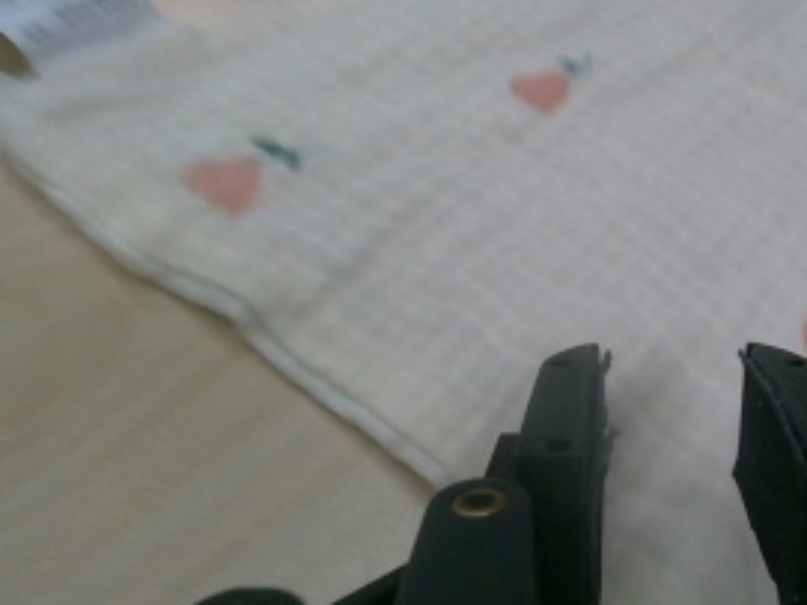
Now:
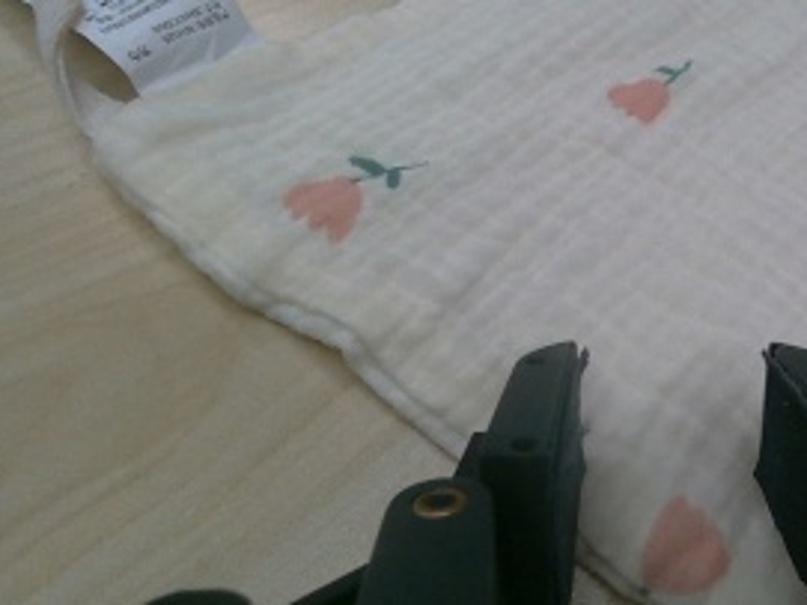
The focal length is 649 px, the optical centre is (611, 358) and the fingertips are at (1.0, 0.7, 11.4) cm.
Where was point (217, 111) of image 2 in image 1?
[118, 91]
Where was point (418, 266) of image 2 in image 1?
[313, 242]
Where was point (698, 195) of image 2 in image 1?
[590, 181]
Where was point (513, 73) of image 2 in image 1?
[418, 62]
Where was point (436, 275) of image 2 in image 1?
[330, 250]
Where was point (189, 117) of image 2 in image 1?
[89, 97]
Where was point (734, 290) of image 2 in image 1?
[614, 268]
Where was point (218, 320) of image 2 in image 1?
[112, 290]
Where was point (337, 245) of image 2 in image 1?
[235, 221]
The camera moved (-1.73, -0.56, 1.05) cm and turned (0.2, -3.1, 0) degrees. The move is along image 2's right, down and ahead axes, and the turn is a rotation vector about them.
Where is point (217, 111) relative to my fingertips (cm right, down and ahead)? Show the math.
Same point in image 1: (118, 91)
Lens distortion: small
Without the rotation = (118, 91) rotated by (-0.2, 3.1, 0) degrees = (172, 104)
Parallax in x = 172 − 217 = -45 px
Pixels from centre = 172 − 611 = -439 px
Depth = (focal length × move right − pixels from centre × move ahead) / parallax = (649 × (-1.73) − (-439) × 1.05) / (-45) = (-1122.77 − (-460.95)) / (-45) = -661.82 / (-45) = 14.7 cm
Right of the camera = (x − centre x) × depth / focal length = (217 − 611) × 14.7 / 649 = -8.9 cm
Down from the camera = (y − centre y) × depth / focal length = (111 − 358) × 14.7 / 649 = -5.6 cm
From the fingertips = (right, down, depth) − fingertips = (-8.9, -5.6, 14.7) − (1.0, 0.7, 11.4) = (-9.9, -6.3, 3.3) cm
Is that point where the fingertips would close? no
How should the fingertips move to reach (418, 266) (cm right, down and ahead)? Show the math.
Same point in image 1: (313, 242)
Lens distortion: small
Without the rotation = (313, 242) rotated by (-0.2, 3.1, 0) degrees = (355, 247)
Parallax in x = 355 − 418 = -63 px
Pixels from centre = 355 − 611 = -256 px
Depth = (focal length × move right − pixels from centre × move ahead) / parallax = (649 × (-1.73) − (-256) × 1.05) / (-63) = (-1122.77 − (-268.8)) / (-63) = -853.97 / (-63) = 13.6 cm
Right of the camera = (x − centre x) × depth / focal length = (418 − 611) × 13.6 / 649 = -4.0 cm
Down from the camera = (y − centre y) × depth / focal length = (266 − 358) × 13.6 / 649 = -1.9 cm
From the fingertips = (right, down, depth) − fingertips = (-4.0, -1.9, 13.6) − (1.0, 0.7, 11.4) = (-5.0, -2.6, 2.2) cm
Is that point where the fingertips would close? no
